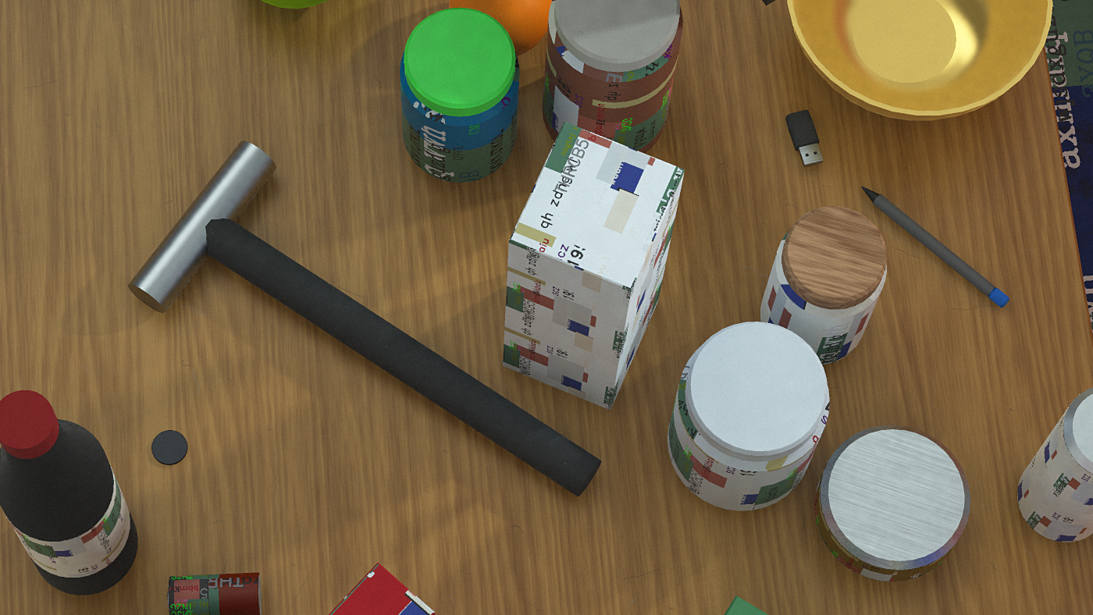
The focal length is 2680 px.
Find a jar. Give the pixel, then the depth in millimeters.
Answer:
(459, 94), 1505 millimeters

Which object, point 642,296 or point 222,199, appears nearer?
point 642,296

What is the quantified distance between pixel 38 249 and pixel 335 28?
0.738 feet

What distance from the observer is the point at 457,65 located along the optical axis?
59.51 inches

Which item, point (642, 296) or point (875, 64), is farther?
point (875, 64)

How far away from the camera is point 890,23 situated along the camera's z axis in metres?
1.646

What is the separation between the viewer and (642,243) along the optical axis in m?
1.379

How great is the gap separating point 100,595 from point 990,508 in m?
0.510

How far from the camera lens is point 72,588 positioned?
1497 mm

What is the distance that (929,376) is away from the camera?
157.1cm

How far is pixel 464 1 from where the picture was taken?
5.221 ft

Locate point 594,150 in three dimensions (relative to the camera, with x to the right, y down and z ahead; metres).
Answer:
(0.025, -0.082, 1.397)

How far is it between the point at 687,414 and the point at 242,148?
0.319m

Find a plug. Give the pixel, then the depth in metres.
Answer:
(804,137), 1.610 metres

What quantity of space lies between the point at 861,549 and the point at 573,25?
0.333 meters

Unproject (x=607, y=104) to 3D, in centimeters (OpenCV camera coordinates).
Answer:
(3.5, -11.5, 152.3)

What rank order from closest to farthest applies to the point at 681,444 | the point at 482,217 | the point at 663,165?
1. the point at 663,165
2. the point at 681,444
3. the point at 482,217

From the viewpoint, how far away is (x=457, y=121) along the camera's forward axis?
1.519m

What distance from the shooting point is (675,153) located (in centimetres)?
161.6
